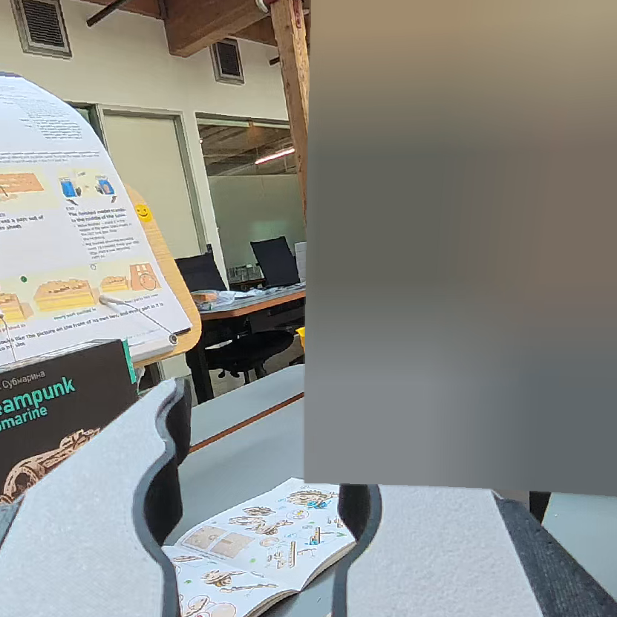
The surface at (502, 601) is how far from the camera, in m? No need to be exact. The depth is 0.07 meters.
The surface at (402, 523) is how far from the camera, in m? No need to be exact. The depth is 0.09 meters.
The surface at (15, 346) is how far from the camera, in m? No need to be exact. The depth is 0.58 meters.
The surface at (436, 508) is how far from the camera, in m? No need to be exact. The depth is 0.09 meters.
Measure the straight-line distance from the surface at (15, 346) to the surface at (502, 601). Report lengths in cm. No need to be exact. That's roughly 60 centimeters.
